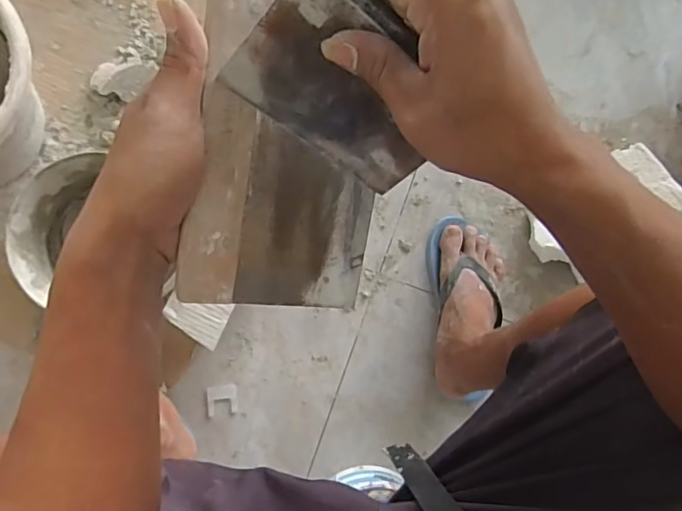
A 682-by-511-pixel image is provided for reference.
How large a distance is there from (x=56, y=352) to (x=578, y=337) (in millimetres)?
330

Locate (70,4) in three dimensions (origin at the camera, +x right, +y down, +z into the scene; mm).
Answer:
(-334, -312, 714)

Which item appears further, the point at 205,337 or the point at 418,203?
the point at 418,203

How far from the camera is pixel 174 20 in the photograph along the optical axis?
0.869ft

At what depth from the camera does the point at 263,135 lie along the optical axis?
0.31 meters

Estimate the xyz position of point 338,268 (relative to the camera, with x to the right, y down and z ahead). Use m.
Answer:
(-0.001, 0.009, 0.349)

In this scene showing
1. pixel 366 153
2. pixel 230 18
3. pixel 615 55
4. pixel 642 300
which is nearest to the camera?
pixel 642 300

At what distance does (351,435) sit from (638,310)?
54.1 cm

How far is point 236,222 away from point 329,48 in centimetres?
11.0

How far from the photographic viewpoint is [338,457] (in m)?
0.72

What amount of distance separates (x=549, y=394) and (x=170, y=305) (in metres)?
0.48

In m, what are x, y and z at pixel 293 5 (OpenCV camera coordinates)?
(-0.020, -0.115, 0.251)

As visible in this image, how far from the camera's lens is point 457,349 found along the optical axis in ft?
2.11

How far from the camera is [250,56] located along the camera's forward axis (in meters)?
0.27

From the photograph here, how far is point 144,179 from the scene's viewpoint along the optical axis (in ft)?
0.87

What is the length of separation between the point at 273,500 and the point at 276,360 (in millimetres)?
265

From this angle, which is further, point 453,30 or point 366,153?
point 366,153

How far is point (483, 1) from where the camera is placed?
211 mm

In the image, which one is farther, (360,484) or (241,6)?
(360,484)

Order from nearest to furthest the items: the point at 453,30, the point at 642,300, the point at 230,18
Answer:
1. the point at 453,30
2. the point at 642,300
3. the point at 230,18

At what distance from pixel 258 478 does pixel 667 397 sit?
1.214 ft

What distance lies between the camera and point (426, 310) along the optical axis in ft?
2.42

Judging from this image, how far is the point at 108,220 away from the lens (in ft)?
0.90
